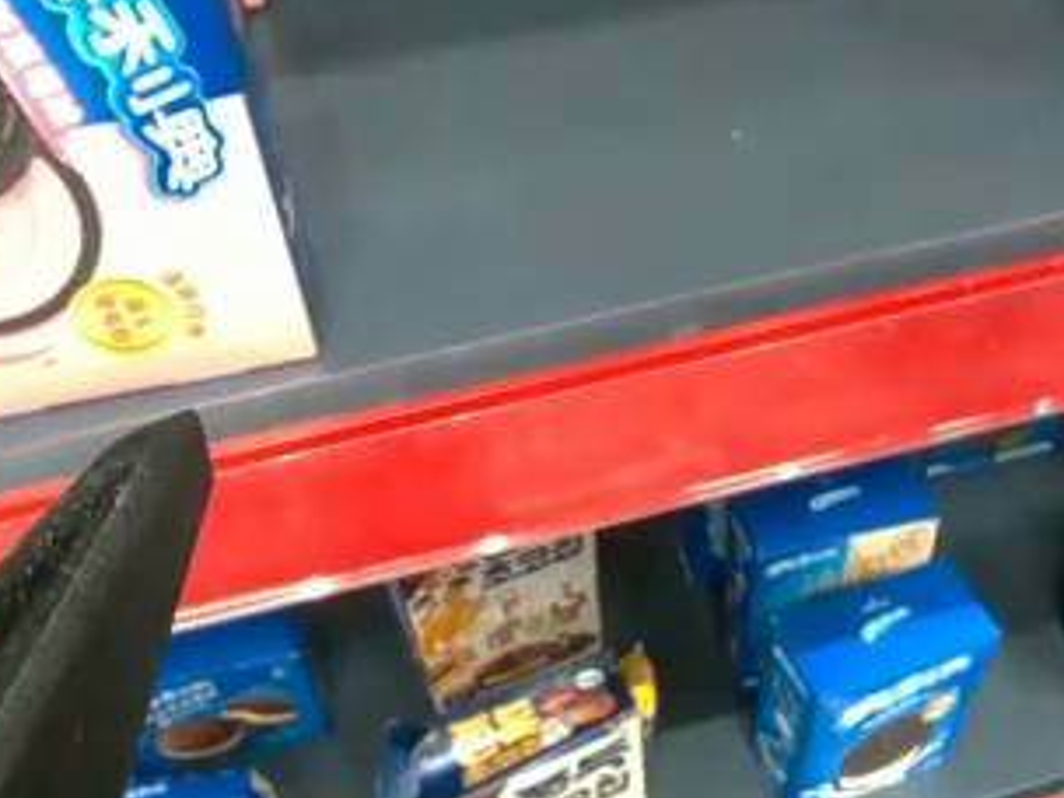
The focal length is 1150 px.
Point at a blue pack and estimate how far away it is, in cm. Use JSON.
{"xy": [880, 656], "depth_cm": 51.4}
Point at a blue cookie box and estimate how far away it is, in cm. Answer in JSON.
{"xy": [799, 519], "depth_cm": 55.5}
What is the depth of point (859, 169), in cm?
28.3
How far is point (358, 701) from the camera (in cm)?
63.9
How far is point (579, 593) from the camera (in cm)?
60.9
